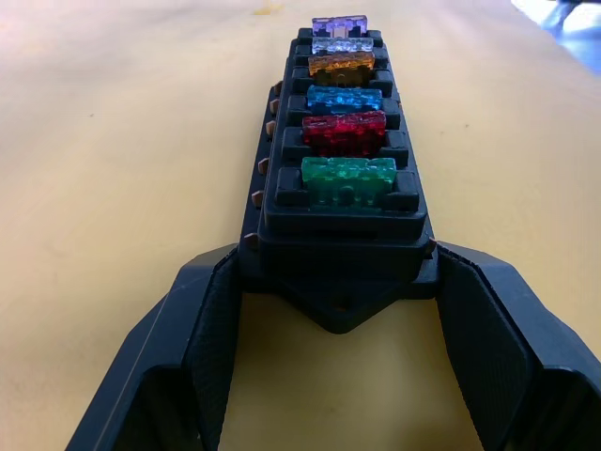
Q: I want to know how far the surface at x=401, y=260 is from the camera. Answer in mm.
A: About 84 mm.
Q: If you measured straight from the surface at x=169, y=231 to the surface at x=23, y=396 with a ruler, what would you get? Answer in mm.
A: About 55 mm.
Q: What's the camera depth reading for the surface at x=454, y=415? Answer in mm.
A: About 81 mm.
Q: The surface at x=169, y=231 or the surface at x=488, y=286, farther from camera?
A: The surface at x=169, y=231.
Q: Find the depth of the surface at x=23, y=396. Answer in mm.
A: About 84 mm.
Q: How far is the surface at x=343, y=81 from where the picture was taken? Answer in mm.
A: About 130 mm.
